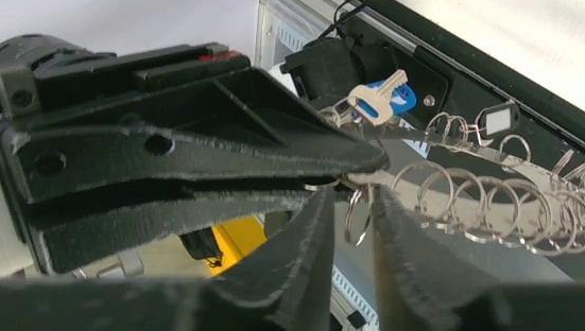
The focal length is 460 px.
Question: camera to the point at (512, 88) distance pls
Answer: About 44.3 cm

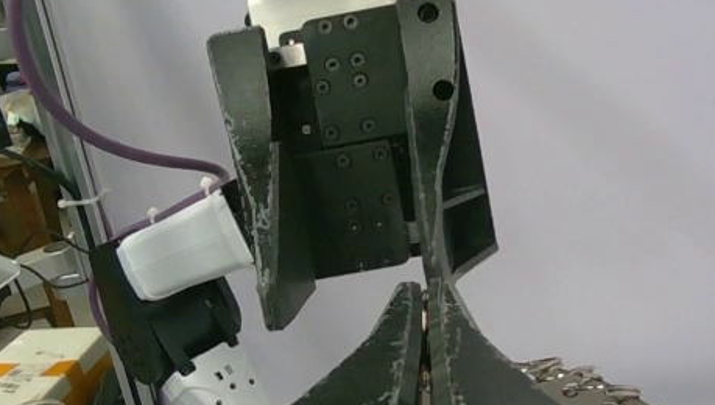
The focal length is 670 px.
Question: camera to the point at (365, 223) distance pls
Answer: About 26.9 cm

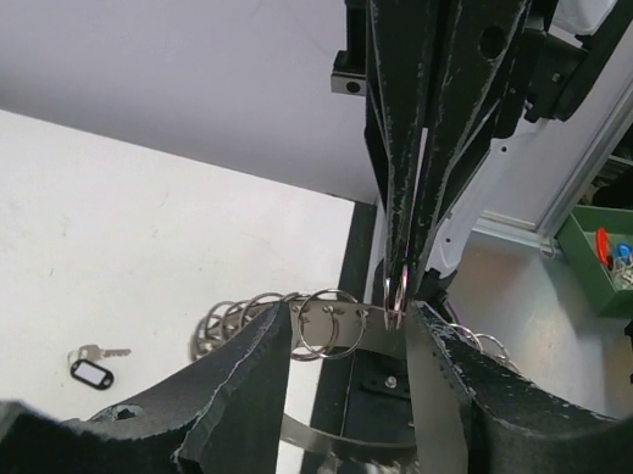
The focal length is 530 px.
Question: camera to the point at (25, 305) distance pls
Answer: About 62.3 cm

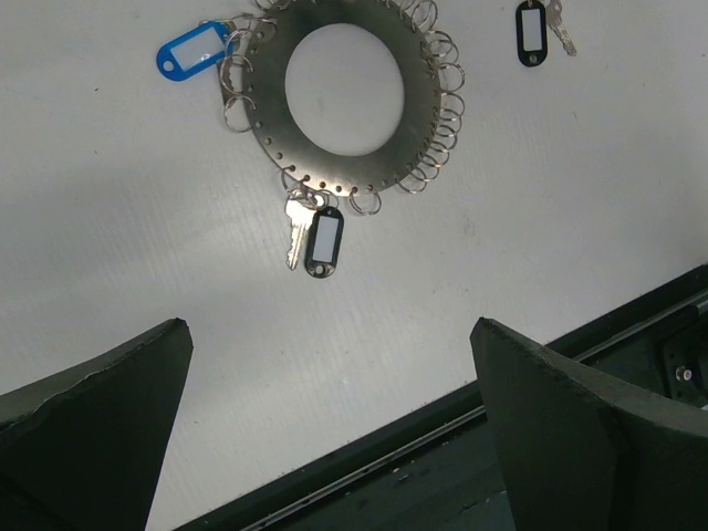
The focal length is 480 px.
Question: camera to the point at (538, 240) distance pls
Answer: About 38.7 cm

